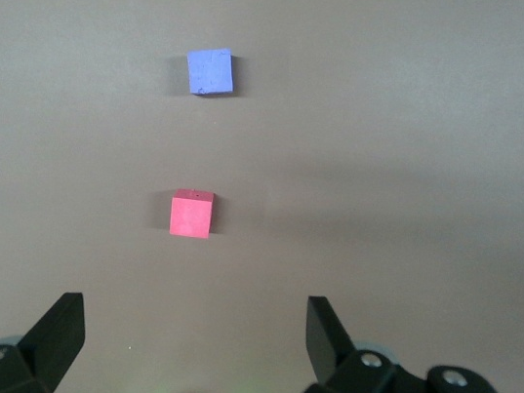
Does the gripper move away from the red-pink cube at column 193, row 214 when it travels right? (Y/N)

Y

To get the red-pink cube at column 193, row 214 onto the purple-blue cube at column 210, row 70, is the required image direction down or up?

up

